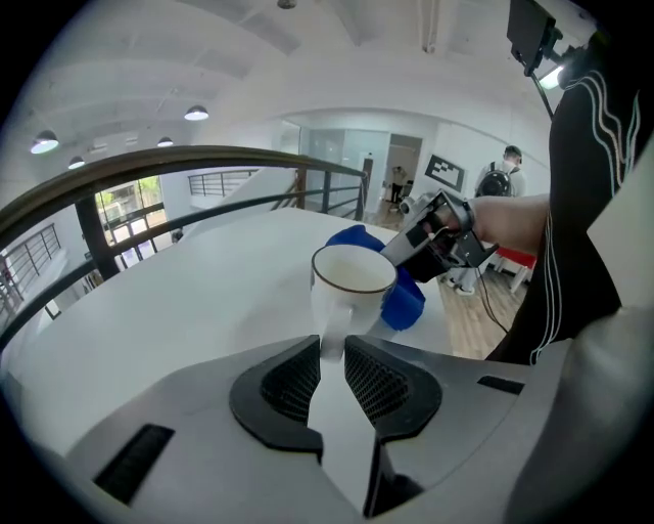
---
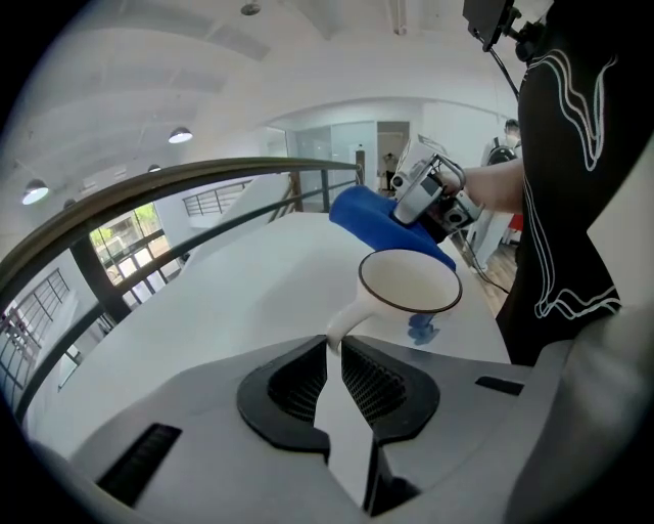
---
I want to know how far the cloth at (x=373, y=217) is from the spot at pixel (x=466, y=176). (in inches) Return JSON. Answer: {"answer_in": 6.4}
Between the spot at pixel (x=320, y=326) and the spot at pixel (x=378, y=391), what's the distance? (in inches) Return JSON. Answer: {"answer_in": 5.4}
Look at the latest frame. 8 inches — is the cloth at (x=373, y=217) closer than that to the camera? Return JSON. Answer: {"answer": true}
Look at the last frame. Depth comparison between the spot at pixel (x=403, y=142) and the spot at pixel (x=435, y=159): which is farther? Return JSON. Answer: {"answer": "spot at pixel (x=403, y=142)"}
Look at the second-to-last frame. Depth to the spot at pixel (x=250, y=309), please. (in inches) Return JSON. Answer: {"answer_in": 8.2}
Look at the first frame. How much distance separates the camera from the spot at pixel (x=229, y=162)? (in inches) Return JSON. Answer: {"answer_in": 18.9}
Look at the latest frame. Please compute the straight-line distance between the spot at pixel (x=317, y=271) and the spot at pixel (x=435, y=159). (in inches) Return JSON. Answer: {"answer_in": 10.7}
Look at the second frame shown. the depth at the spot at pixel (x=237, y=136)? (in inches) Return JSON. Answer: {"answer_in": 115.6}
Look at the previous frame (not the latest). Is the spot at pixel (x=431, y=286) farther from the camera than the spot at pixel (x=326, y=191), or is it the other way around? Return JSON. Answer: {"answer": "spot at pixel (x=326, y=191)"}
